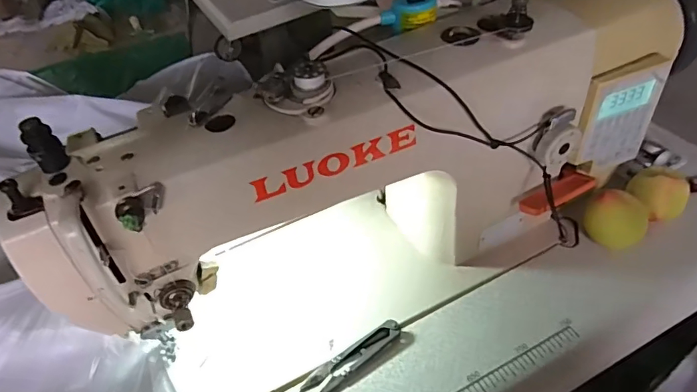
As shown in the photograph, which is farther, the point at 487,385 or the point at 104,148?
the point at 487,385

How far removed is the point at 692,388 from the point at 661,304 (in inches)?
7.87

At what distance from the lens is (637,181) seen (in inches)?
19.70

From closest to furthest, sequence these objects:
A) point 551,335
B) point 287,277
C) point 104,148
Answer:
point 104,148
point 551,335
point 287,277

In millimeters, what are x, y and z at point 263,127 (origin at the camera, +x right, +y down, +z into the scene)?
(-59, -47, 325)

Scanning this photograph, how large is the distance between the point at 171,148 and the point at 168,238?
60mm

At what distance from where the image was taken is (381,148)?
35.1 centimetres

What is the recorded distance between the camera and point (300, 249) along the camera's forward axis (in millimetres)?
546

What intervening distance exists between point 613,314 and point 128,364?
442mm

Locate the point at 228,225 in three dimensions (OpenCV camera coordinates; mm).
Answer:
(-85, 21, 336)

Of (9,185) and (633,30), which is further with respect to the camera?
(633,30)

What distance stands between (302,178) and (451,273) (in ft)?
0.75

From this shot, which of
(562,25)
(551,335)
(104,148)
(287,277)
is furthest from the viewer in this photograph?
(287,277)

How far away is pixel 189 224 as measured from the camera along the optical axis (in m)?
0.32

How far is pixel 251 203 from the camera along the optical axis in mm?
329

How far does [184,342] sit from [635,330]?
41.9 centimetres

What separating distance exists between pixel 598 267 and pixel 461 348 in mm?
163

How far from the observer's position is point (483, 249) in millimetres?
493

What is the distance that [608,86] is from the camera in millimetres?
412

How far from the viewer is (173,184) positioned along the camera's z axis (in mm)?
302

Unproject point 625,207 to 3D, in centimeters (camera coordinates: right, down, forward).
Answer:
(26.1, 1.1, 46.4)

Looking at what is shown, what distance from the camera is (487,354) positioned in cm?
42.6

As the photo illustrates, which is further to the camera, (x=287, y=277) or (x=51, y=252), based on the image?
(x=287, y=277)
